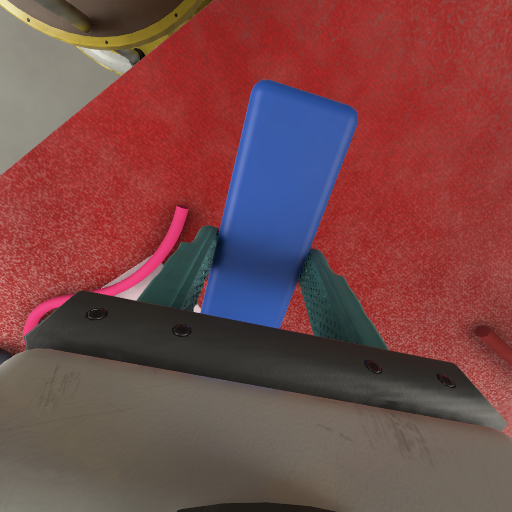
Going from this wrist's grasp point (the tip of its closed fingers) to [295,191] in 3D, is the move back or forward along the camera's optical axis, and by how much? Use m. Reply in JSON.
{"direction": "back", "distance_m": 0.031}

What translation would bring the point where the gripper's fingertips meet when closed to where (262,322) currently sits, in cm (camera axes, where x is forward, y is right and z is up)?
(0.5, 0.2, -4.9)

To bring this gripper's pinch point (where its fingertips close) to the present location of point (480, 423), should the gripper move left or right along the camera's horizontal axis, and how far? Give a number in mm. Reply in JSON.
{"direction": "right", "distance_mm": 50}

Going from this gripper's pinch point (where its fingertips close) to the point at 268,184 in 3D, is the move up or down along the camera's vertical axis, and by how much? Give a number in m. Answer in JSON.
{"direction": "up", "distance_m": 0.039}

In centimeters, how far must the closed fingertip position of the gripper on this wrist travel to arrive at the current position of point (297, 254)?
2.8

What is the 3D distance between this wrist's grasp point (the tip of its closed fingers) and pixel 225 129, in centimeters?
21.2

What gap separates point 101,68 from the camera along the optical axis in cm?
91.2

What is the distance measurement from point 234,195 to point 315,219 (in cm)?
5.0

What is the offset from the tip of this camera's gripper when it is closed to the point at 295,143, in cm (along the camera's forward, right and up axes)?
(-4.1, 1.9, 5.9)

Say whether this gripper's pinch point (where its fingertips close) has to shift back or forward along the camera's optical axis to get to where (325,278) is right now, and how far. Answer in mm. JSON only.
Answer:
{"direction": "back", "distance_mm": 43}

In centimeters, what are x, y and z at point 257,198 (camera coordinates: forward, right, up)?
(15.6, 0.1, 3.3)

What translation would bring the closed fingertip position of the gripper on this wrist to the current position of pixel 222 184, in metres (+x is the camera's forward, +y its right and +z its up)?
(0.168, -0.047, 0.092)

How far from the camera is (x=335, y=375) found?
0.213ft

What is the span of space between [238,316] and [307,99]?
13.8 centimetres

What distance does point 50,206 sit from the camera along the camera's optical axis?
36.8 centimetres

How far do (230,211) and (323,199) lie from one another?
5.5 centimetres

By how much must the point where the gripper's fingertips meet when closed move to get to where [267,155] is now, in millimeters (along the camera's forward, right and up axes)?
(-39, 4, 53)

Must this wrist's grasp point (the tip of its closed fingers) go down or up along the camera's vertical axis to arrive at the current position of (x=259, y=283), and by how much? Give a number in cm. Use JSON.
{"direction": "down", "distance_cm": 2.0}

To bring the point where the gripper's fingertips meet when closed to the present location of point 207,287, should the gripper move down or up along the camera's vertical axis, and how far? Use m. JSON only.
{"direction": "down", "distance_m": 0.023}

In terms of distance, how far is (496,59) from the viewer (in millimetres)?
298
